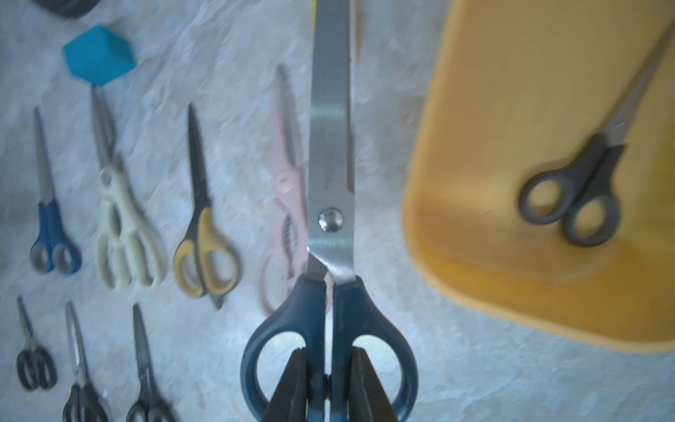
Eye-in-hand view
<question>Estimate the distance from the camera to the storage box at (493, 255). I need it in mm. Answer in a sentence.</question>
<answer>By my estimate, the storage box at (493, 255) is 184mm from the camera.</answer>
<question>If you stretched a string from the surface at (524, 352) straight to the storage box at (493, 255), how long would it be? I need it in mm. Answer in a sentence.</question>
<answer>The surface at (524, 352) and the storage box at (493, 255) sit about 80mm from each other.</answer>
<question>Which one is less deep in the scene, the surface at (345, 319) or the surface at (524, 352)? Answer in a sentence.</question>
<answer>When the surface at (345, 319) and the surface at (524, 352) are compared by distance to the camera, the closer is the surface at (345, 319).</answer>
